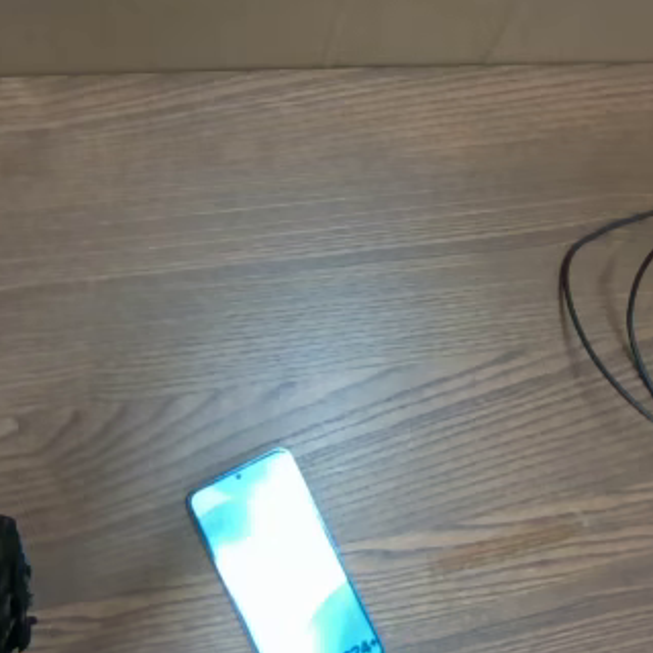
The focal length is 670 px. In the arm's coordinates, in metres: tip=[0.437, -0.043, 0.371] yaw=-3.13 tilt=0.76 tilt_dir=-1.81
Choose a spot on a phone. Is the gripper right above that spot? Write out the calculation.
Phone: pixel (270, 543)
Where the gripper would land: (211, 512)
Error right in the picture ≈ 0.040 m
Error up in the picture ≈ -0.019 m
Picture right, in the arm's axes = (cos(yaw), sin(yaw)) = (cos(-3.13), sin(-3.13)) = (-1.000, -0.012)
Picture up, in the arm's axes = (-sin(yaw), cos(yaw)) = (0.012, -1.000)
Move = error right · picture right + error up · picture up = 0.040 · (-1.000, -0.012) + (-0.019) · (0.012, -1.000) = (-0.040, 0.019) m
New position = tip + move = (0.437, -0.043) + (-0.040, 0.019) = (0.397, -0.024) m
Distance to move = √((-0.040)² + 0.019²) = 0.044 m
Lined up (within 0.02 m)? 0.044 ≥ 0.02, so no
